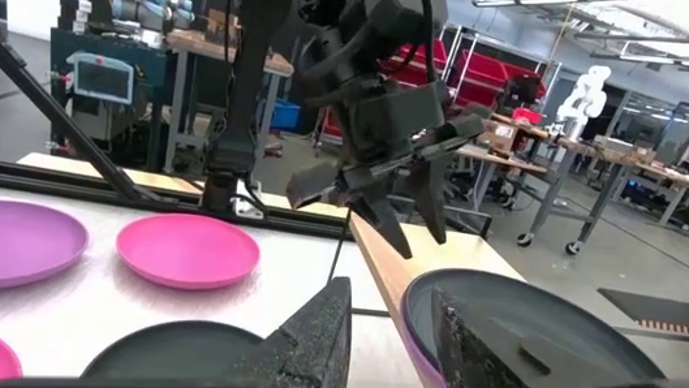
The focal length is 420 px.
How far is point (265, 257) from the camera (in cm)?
65.2
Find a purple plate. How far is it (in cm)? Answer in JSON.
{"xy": [1, 244], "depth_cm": 50.4}
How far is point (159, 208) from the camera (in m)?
0.685
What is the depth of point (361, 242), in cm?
46.4
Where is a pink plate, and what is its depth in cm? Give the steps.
Pixel: (190, 251)
Edges: (119, 251), (258, 251)
Span in the image = 258 - 119 = 139 px
True span ≈ 18.3 cm
Distance from the camera = focal length · true span / span in the image = 420 · 18.3 / 139 = 55.3 cm
